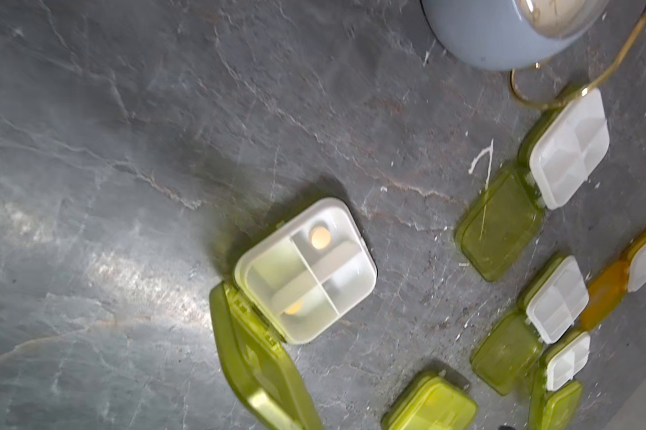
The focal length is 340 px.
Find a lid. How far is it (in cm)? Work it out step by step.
Position in the image: (500, 226)
Endpoints: (471, 262), (527, 189)
Size in the image = √((527 − 471)² + (262 − 189)²) = 92 px
Real size ≈ 6.4 cm
Distance = focal length × real size / size in the image = 340 × 6.4 / 92 = 23.7 cm
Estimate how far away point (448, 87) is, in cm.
19.2
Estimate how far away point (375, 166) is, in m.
0.190
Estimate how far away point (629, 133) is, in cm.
29.7
